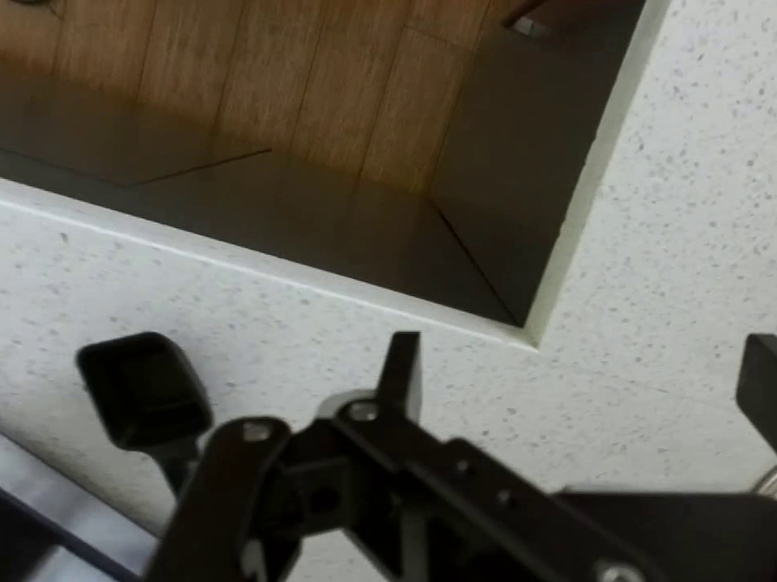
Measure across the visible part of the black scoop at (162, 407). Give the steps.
Real size ≈ 4.7 cm
Edges: (107, 434), (204, 387)
Size in the image = √((204 - 107)² + (434 - 387)²) = 108 px
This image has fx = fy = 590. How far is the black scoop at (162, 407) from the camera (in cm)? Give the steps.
Depth = focal length · real size / size in the image = 590 · 4.7 / 108 = 25.7 cm
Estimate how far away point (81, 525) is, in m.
0.268
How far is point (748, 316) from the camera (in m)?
0.317
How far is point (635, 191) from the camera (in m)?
0.290
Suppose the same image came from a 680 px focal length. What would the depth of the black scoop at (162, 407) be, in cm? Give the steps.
Depth = focal length · real size / size in the image = 680 · 4.7 / 108 = 29.6 cm
